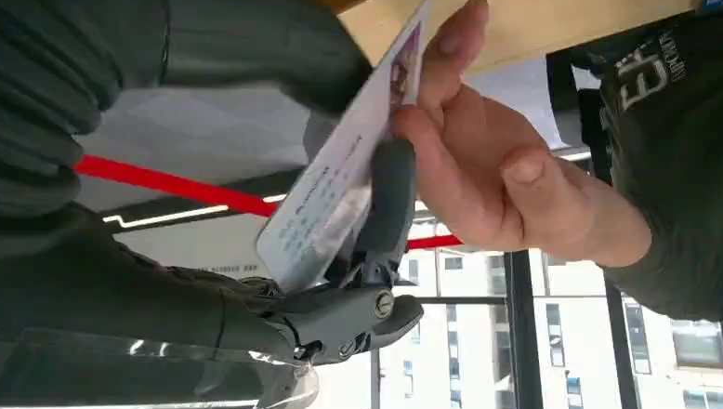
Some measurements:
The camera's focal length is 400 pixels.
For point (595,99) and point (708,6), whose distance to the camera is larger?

Point (595,99)

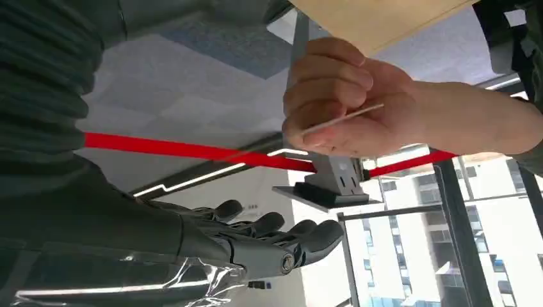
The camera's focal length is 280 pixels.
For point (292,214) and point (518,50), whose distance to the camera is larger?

Point (292,214)

